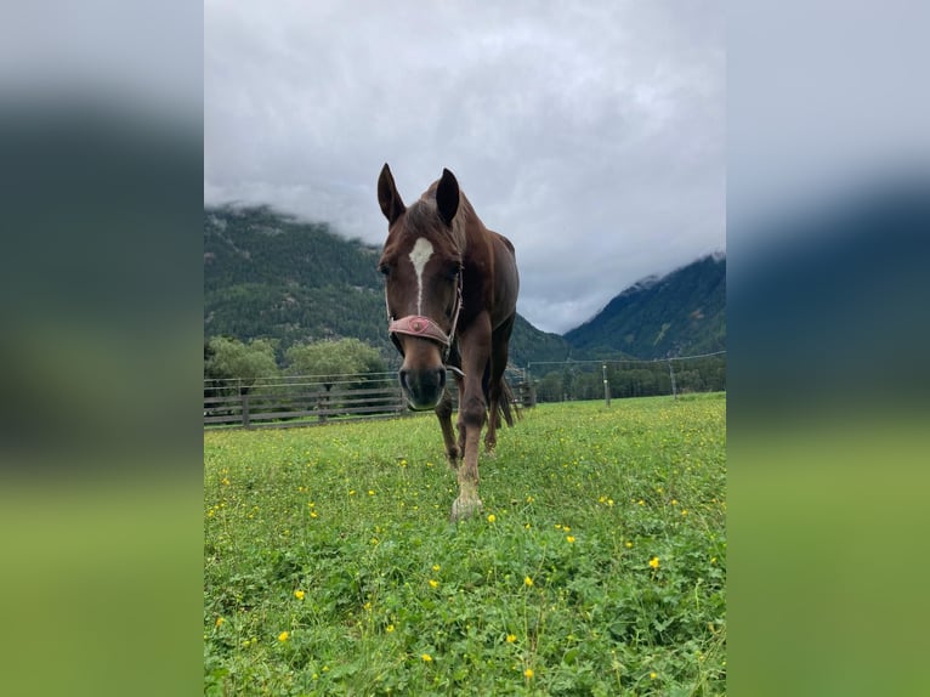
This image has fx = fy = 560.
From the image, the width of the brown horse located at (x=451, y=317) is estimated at 0.58m.
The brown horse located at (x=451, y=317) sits 2.44m from the camera.
